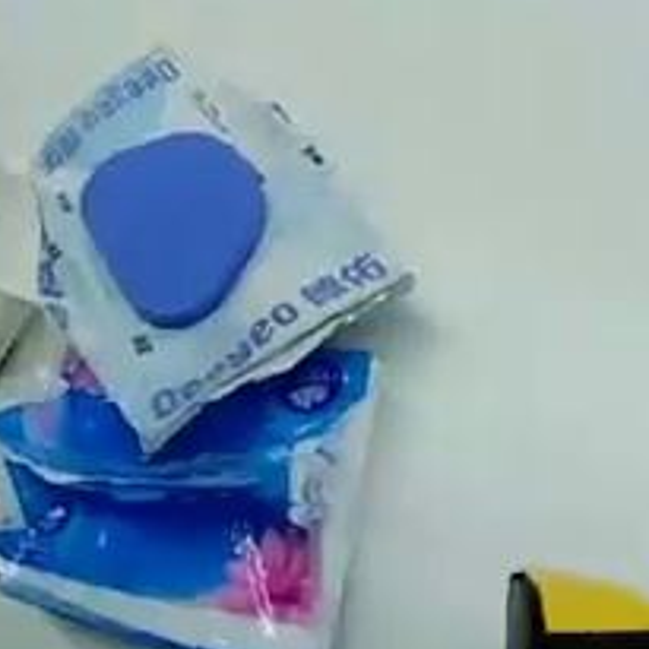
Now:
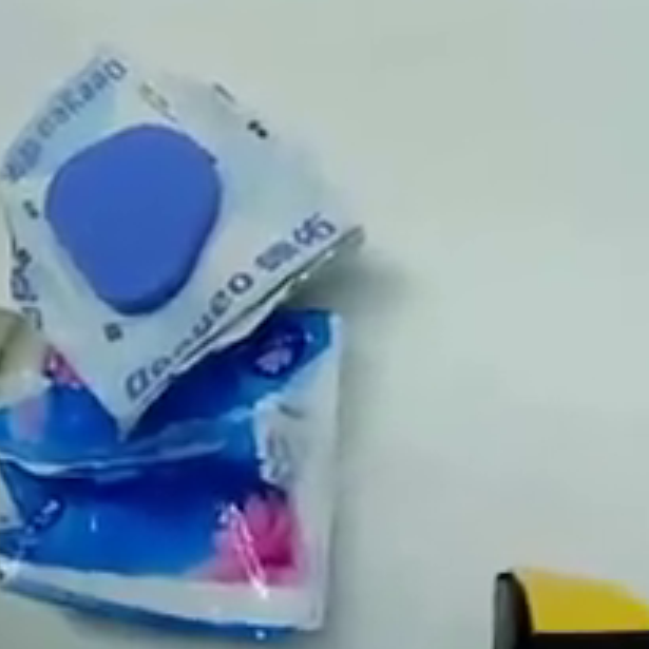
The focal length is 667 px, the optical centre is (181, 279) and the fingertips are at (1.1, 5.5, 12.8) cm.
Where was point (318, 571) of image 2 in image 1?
[328, 612]
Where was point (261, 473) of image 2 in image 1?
[290, 514]
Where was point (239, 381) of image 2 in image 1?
[269, 412]
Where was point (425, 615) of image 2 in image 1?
out of view
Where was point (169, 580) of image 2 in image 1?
[174, 604]
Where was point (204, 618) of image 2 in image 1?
[207, 647]
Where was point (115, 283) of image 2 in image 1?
[149, 294]
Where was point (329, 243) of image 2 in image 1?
[379, 286]
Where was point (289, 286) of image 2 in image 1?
[335, 325]
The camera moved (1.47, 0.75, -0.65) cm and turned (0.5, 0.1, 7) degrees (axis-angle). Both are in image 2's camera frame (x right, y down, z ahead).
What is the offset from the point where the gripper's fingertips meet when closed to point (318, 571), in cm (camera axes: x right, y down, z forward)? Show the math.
Match in image 1: (328, 612)
Lens distortion: too large to triangulate
Depth by eye ≈ 17.6 cm
Right of the camera ≈ 3.9 cm
Down from the camera ≈ 8.4 cm
Offset = (right, down, depth) - fingertips = (3.9, 8.4, 17.6) - (1.1, 5.5, 12.8) = (2.8, 2.9, 4.8) cm
Between the fingers? no
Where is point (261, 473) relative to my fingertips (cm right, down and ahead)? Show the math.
Match in image 1: (290, 514)
Lens distortion: too large to triangulate
Depth by eye ≈ 17.3 cm
Right of the camera ≈ 2.1 cm
Down from the camera ≈ 5.2 cm
Offset = (right, down, depth) - fingertips = (2.1, 5.2, 17.3) - (1.1, 5.5, 12.8) = (1.0, -0.3, 4.5) cm
Between the fingers? no
